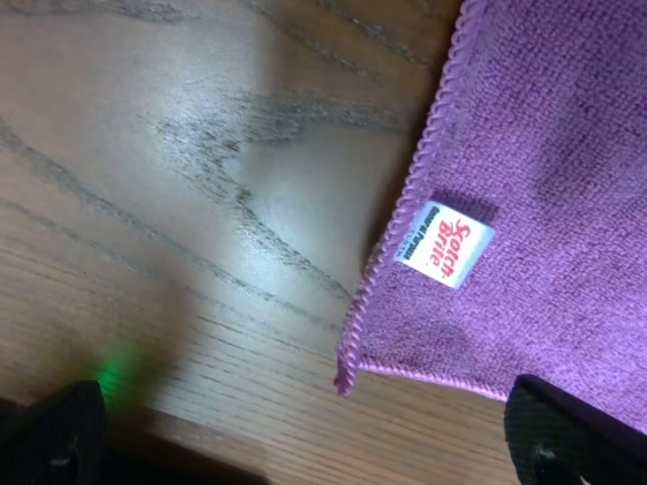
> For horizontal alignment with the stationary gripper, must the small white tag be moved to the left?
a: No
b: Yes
b
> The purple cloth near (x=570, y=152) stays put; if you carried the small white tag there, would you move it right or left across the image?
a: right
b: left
a
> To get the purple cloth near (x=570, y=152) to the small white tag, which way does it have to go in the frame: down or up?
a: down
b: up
a
